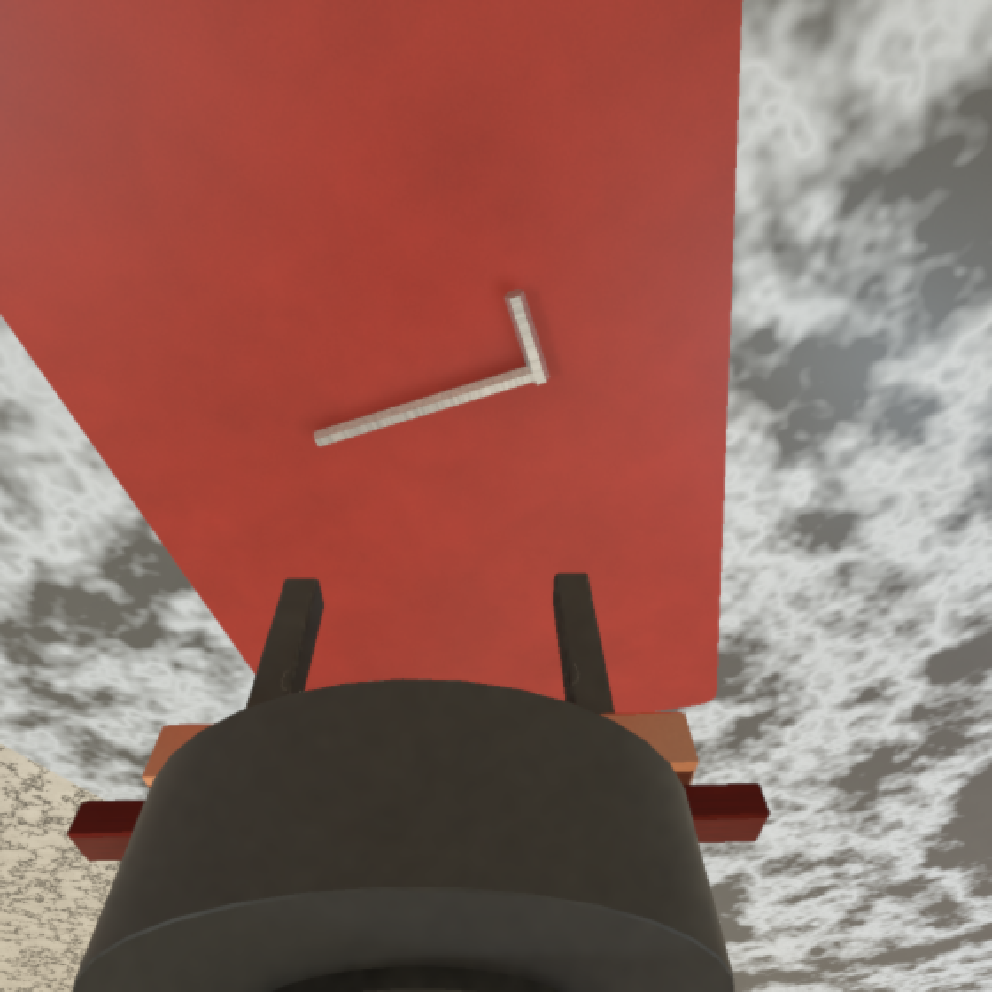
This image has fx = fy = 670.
Report fingertip-to-hex key at x=459, y=394 range. Report lengths in cm.
9.4 cm
which closer to fingertip, the point at x=891, y=736 or the point at x=296, y=266
the point at x=296, y=266
For alignment with the point at x=705, y=760, what lateral step should the arm take, in cm?
right by 14.3 cm
Along the line the hand is pointing, how far ahead of the fingertips does the point at x=705, y=760 lie, in cm?
10.9 cm
